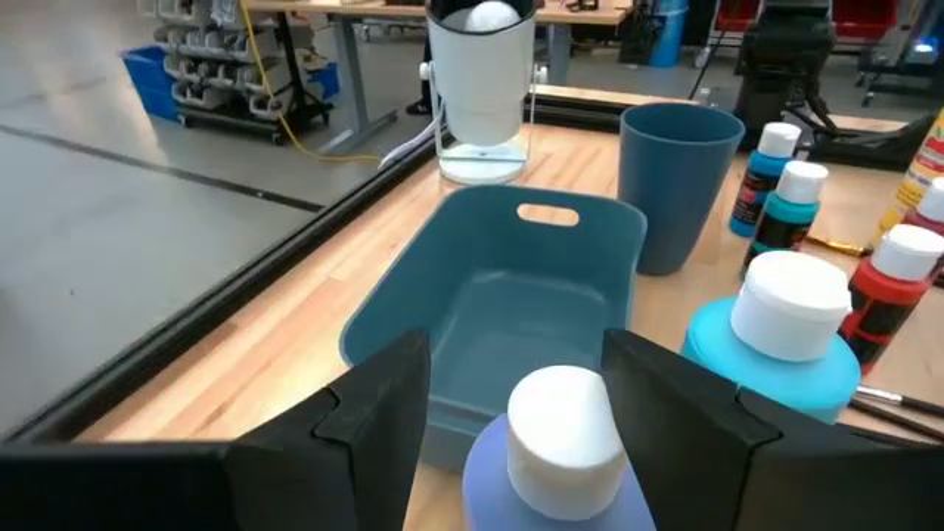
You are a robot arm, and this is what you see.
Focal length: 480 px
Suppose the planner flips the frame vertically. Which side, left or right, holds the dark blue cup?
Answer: Right
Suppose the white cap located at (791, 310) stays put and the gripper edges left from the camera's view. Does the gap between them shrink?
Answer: No
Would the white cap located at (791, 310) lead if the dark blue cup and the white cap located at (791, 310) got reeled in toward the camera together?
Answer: Yes
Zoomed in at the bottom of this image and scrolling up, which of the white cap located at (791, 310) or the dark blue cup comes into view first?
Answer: The white cap
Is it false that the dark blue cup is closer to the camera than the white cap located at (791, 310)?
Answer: Yes
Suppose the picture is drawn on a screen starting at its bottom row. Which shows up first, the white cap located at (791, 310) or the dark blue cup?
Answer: The white cap
